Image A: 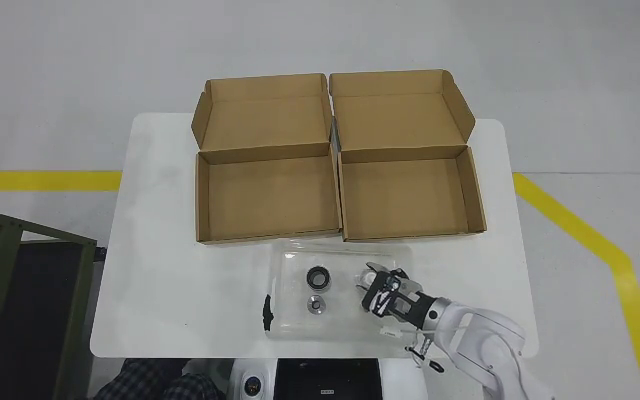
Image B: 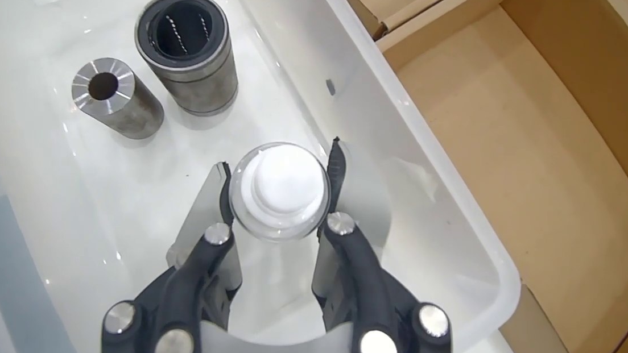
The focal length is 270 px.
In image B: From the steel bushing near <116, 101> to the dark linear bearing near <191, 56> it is two inches.
